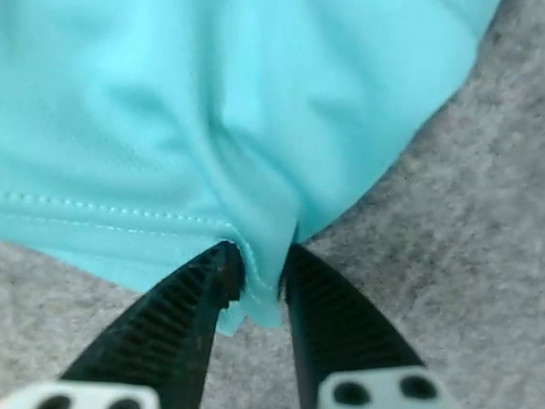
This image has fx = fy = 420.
d(point (395, 271), point (173, 329)) (inches) ... 2.6
d(point (67, 377), point (46, 171)) (inches) ... 2.2
d(point (231, 395), point (504, 280)) (inches) ... 3.7
point (67, 377) distance from lens (inches) ... 3.2
depth at point (395, 271) (inches) ... 4.9
